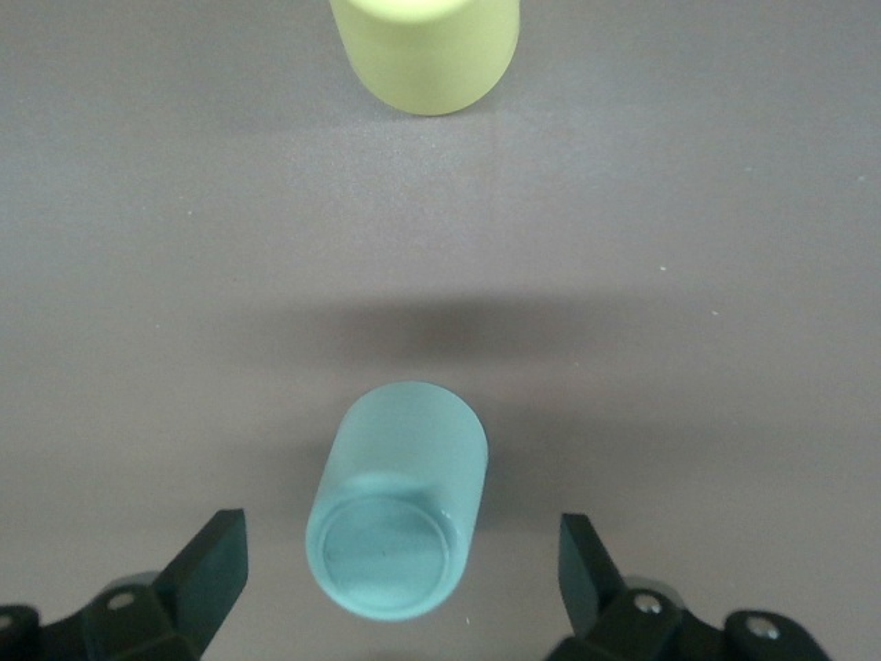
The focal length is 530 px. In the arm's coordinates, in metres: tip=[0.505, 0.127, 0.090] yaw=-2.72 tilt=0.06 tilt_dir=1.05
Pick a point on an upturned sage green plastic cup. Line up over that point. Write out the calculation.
Upturned sage green plastic cup: pixel (398, 517)
Where the gripper would land: (412, 508)
Offset right in the picture ≈ -0.005 m
Offset up in the picture ≈ -0.003 m
Picture right, in the arm's axes = (cos(yaw), sin(yaw)) = (cos(-2.72), sin(-2.72)) = (-0.912, -0.409)
Picture up, in the arm's axes = (-sin(yaw), cos(yaw)) = (0.409, -0.912)
Move = offset right × picture right + offset up × picture up = -0.005 × (-0.912, -0.409) + (-0.003) × (0.409, -0.912) = (0.003, 0.005) m
Target = tip + move = (0.505, 0.127) + (0.003, 0.005) = (0.508, 0.132) m
Distance to move = √(0.003² + 0.005²) = 0.006 m
Lined up to begin with (within 0.02 m)? 0.006 < 0.02, so yes
